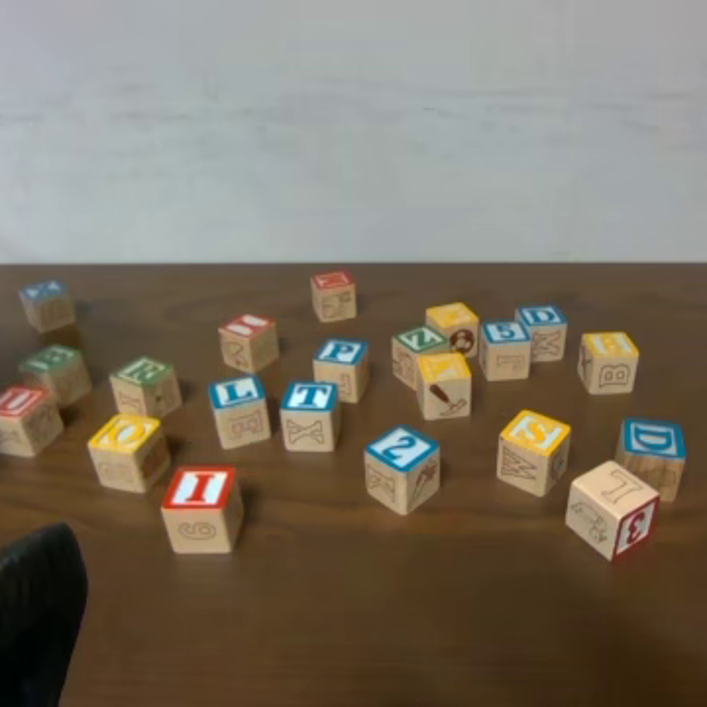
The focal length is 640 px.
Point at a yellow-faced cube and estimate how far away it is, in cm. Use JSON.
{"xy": [128, 452], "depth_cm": 33.8}
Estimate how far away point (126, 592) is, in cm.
29.9
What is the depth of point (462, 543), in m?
0.321
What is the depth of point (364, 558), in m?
0.314
